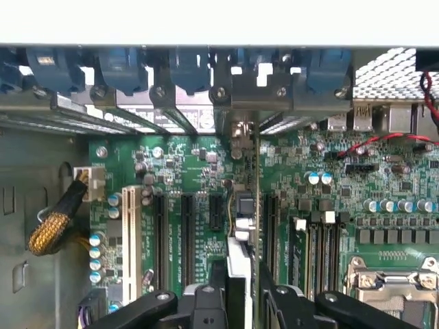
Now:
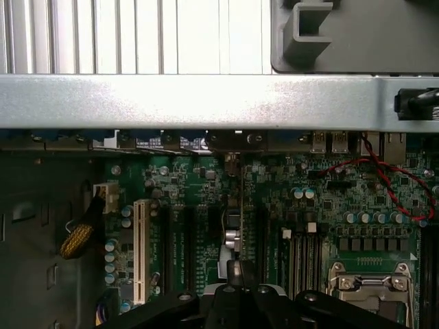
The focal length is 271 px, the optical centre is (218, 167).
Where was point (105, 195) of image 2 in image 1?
[88, 180]
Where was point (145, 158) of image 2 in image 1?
[136, 138]
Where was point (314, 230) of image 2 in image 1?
[333, 220]
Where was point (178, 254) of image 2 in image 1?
[174, 249]
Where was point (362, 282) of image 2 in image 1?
[385, 279]
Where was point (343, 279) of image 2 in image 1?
[363, 277]
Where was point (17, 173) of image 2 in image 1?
out of view
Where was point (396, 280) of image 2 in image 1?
[424, 277]
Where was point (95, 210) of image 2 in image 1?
[73, 196]
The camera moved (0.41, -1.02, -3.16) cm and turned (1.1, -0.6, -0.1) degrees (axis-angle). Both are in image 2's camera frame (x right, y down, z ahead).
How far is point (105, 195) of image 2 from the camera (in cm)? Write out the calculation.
In image 1: (88, 180)
Lens distortion: small
Corrected for the turn = (88, 180) rotated by (-1.1, 0.6, 0.1) degrees = (91, 185)
Disparity in x = 91 - 105 = -14 px
Pixels from centre = 91 - 218 = -127 px
Depth = (focal length × move right - pixels from centre × move ahead) / disparity = (271 × 0.41 - (-127) × (-3.16)) / (-14) = (111.11 - 401.32) / (-14) = -290.21 / (-14) = 20.7 cm
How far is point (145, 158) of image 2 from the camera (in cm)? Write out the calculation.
In image 1: (136, 138)
Lens distortion: small
Corrected for the turn = (136, 138) rotated by (-1.1, 0.6, 0.1) degrees = (139, 143)
Disparity in y = 143 - 158 = -15 px
Pixels from centre = 143 - 167 = -24 px
Depth = (focal length × move down - pixels from centre × move ahead) / disparity = (271 × (-1.02) - (-24) × (-3.16)) / (-15) = (-276.42 - 75.84) / (-15) = -352.26 / (-15) = 23.5 cm
